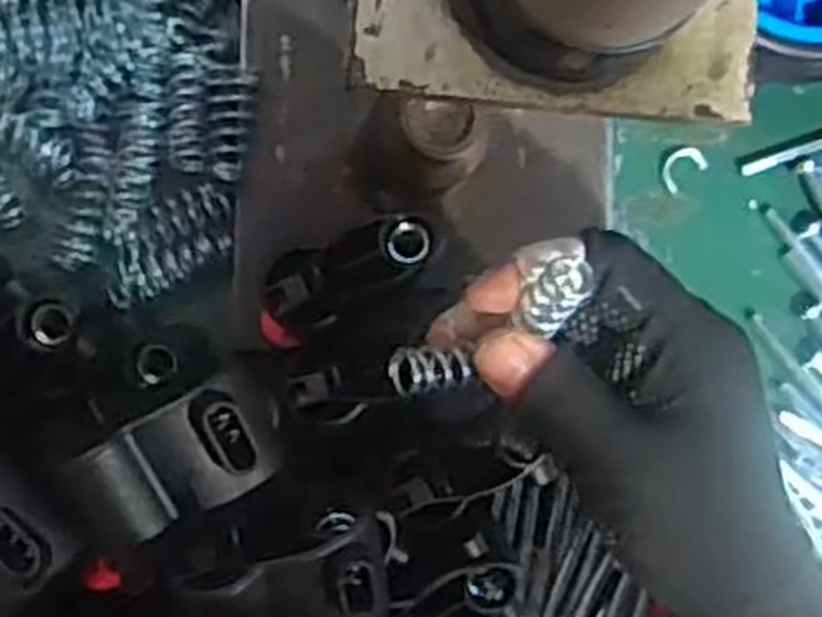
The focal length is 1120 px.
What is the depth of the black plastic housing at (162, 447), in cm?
34.7
